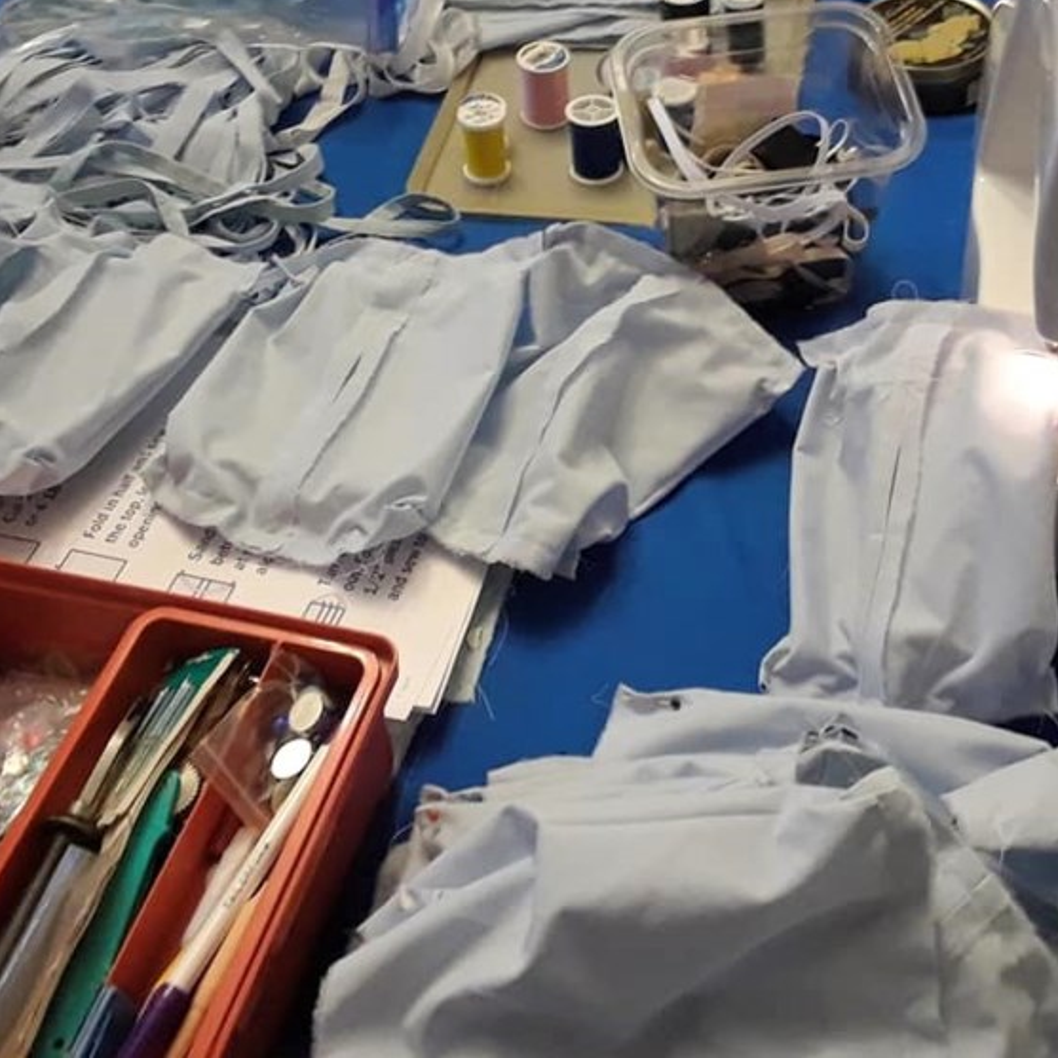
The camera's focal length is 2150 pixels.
How far apart, point to point, are the round metal tin at (939, 44) and the clear plastic container at (794, 170)? -> 7.0 inches
Which is closer to where the photo was taken from, the clear plastic container at (794, 170) or the surface at (92, 876)? -> the surface at (92, 876)
Let me know the depth of the round metal tin at (939, 44). -> 43.9 inches
How far into the scene is the surface at (170, 800), counting from the camera? -> 31.3 inches
depth from camera for the surface at (870, 67) -> 41.3 inches
dist the surface at (969, 574) to the surface at (92, 876)? -> 13.8 inches
What's the range from the camera to the surface at (969, 574)? -> 33.4 inches
How far off is the surface at (170, 800) from the surface at (870, 67)? -> 19.4 inches
